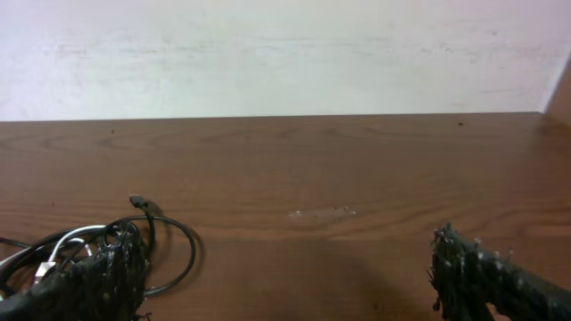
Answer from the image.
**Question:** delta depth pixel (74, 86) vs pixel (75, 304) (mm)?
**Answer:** 512

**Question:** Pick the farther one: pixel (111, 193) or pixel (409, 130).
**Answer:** pixel (409, 130)

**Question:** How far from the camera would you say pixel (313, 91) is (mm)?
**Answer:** 589

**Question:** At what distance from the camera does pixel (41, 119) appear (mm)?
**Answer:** 619

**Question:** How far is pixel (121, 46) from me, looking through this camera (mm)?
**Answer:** 543

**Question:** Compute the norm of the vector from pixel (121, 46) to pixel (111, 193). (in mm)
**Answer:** 300

